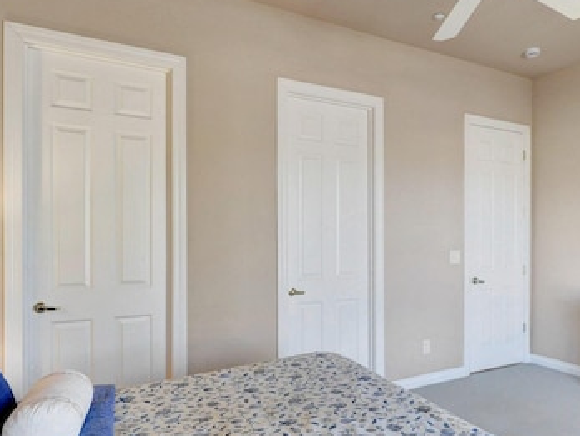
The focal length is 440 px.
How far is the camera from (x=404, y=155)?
3561mm

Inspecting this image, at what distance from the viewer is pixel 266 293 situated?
3.09 m

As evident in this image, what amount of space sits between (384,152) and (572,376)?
268 centimetres

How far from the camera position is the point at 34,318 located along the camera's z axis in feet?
8.81

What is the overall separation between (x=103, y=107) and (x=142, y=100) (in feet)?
0.69

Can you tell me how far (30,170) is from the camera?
8.84ft

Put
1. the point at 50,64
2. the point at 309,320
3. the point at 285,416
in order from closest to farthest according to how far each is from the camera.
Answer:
1. the point at 285,416
2. the point at 50,64
3. the point at 309,320

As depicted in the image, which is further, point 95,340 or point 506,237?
point 506,237

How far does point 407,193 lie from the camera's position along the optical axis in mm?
3570

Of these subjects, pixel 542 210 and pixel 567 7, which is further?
pixel 542 210

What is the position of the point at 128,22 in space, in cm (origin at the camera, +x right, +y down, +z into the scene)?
(-91, -115, 283)

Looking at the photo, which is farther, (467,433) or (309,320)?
(309,320)

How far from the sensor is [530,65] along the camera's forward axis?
3.78 meters

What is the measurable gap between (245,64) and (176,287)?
1.52 meters

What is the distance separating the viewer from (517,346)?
4.01 m

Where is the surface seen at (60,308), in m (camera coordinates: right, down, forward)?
(-1.23, 0.51, 2.73)

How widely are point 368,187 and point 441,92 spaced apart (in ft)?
3.74

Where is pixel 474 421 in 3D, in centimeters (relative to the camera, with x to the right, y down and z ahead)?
(130, 143, 285)

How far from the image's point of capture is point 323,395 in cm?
175

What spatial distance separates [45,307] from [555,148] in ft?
13.9

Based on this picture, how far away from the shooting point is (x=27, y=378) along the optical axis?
8.65 feet

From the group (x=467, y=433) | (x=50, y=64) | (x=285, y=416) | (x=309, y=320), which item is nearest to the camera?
(x=467, y=433)

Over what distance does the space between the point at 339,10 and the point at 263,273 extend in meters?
1.92
